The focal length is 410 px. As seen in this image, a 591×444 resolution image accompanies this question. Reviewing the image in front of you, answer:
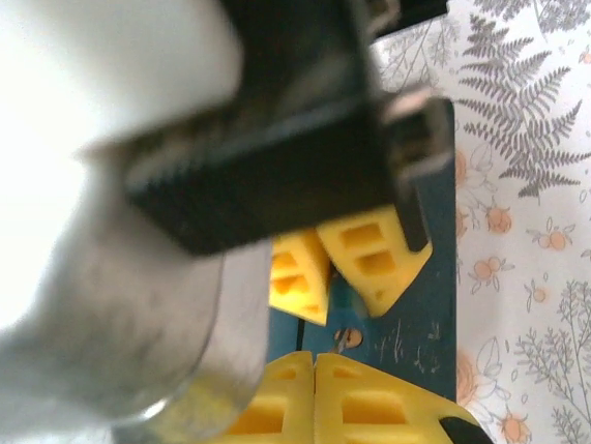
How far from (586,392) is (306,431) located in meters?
0.289

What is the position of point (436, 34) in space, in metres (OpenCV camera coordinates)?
(0.114, -0.152, 0.320)

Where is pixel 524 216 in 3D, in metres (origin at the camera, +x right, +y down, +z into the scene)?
(0.167, -0.004, 0.288)

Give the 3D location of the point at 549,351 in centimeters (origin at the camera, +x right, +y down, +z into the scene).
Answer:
(17.2, 8.8, 26.7)

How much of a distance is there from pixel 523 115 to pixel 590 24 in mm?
108

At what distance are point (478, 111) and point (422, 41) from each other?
7.2 centimetres

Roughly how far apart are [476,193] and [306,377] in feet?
0.839

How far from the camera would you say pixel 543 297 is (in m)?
0.275

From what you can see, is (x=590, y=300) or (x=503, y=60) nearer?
(x=590, y=300)

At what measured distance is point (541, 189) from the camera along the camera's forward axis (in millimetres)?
293

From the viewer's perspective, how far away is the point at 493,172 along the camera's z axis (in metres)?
0.295

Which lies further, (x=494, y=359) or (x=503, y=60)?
(x=503, y=60)

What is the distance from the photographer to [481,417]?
0.258 m

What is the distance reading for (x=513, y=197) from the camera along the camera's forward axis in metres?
0.291

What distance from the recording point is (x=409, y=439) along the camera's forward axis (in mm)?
58

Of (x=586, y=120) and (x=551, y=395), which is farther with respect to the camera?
(x=586, y=120)

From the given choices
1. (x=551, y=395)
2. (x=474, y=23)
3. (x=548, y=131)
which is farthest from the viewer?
(x=474, y=23)

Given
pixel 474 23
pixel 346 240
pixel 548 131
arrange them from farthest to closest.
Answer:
1. pixel 474 23
2. pixel 548 131
3. pixel 346 240

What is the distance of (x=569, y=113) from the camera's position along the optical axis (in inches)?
12.06

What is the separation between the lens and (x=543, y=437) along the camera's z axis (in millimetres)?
256

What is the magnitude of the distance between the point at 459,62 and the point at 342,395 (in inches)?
12.40

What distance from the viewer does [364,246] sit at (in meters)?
0.094

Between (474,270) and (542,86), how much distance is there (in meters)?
0.162
